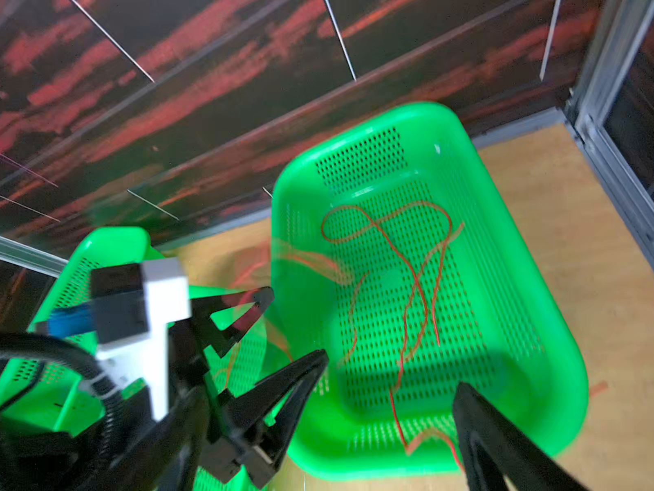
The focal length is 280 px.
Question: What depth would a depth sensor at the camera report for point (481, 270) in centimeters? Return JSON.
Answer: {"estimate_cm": 31.2}

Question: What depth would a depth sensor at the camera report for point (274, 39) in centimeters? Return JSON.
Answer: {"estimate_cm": 30.5}

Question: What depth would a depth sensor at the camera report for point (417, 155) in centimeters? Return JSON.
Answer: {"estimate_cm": 40.5}

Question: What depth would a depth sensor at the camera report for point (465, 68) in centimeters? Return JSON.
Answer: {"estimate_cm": 34.3}

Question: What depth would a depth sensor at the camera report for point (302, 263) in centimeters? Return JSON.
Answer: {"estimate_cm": 39.5}

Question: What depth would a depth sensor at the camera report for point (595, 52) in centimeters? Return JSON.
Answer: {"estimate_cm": 32.0}

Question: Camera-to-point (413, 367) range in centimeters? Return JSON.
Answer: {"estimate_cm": 31.9}

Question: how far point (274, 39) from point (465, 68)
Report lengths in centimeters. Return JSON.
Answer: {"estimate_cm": 23.8}

